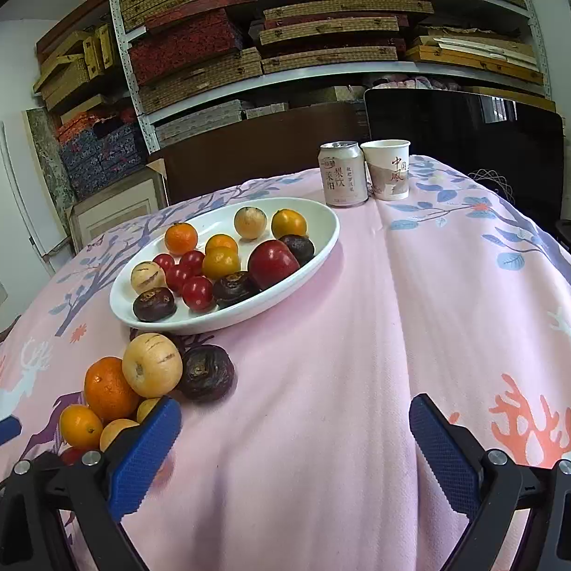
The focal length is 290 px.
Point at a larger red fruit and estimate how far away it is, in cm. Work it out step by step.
Position in the image: (272, 263)
Endpoints: (250, 275), (289, 250)
Apparent span = √((289 − 250)² + (275 − 250)²) = 46 px
Actual span ≈ 3.5 cm
Depth = focal length × actual span / apparent span = 290 × 3.5 / 46 = 22.1 cm
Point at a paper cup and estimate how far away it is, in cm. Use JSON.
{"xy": [386, 156], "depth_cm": 33.0}
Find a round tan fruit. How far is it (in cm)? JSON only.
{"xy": [150, 366], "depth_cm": 15.6}
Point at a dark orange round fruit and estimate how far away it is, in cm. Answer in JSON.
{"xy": [109, 395], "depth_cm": 16.3}
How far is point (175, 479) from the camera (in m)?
0.143
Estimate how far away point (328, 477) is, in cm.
13.0
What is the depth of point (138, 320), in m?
0.240
